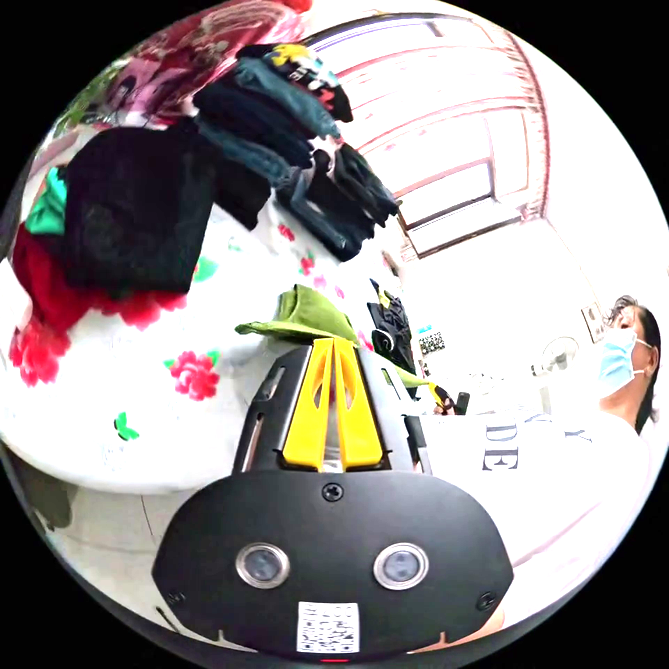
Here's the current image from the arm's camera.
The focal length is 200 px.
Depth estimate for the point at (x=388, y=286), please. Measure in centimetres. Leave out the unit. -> 182
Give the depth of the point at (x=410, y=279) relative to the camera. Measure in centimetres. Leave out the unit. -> 251
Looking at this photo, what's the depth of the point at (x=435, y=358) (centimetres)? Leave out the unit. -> 217
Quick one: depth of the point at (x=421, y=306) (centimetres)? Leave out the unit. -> 239
